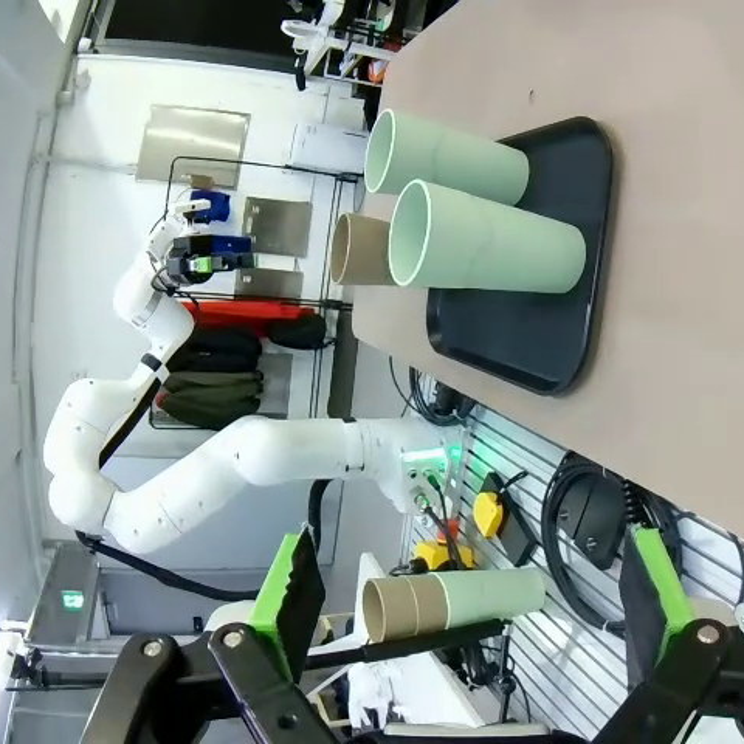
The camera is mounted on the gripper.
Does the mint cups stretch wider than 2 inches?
yes

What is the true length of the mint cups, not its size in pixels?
6.9 inches

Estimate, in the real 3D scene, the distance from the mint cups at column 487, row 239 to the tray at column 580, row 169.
5.4 inches

